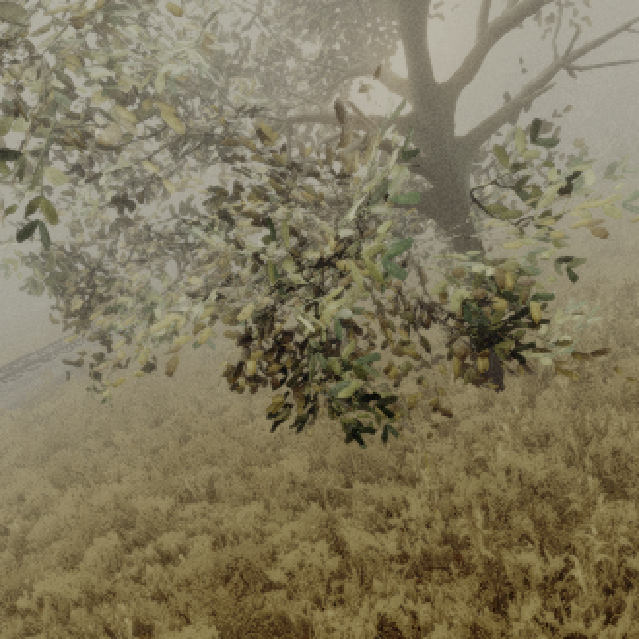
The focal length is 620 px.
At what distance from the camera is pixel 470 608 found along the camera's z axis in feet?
15.3

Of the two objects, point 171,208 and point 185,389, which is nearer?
point 171,208

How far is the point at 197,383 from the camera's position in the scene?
14283 millimetres

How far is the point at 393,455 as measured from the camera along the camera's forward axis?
311 inches

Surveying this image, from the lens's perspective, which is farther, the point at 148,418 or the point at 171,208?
the point at 148,418

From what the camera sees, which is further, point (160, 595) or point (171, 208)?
point (171, 208)

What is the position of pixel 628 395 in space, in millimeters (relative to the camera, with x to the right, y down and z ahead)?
(3804, 981, 7568)

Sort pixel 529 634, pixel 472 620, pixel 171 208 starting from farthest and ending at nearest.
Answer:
pixel 171 208 → pixel 472 620 → pixel 529 634

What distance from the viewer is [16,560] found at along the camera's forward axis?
28.2 ft

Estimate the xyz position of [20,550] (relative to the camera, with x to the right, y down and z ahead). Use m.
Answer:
(-4.39, 3.43, 8.76)

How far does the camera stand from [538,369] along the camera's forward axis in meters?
9.19

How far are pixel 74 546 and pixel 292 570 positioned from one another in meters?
3.41

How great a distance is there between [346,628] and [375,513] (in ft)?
6.74

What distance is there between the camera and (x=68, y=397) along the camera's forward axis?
15670 mm

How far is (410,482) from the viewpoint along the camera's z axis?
7605 millimetres

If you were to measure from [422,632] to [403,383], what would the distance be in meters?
6.08

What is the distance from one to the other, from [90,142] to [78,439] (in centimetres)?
611

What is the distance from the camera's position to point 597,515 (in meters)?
4.88

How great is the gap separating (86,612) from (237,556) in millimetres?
1655

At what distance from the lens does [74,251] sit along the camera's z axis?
10503 mm

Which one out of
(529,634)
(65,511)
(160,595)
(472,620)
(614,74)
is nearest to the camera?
(529,634)

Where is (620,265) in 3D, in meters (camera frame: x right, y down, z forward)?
(6.84, -1.12, 14.35)

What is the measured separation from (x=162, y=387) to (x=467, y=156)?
28.2ft
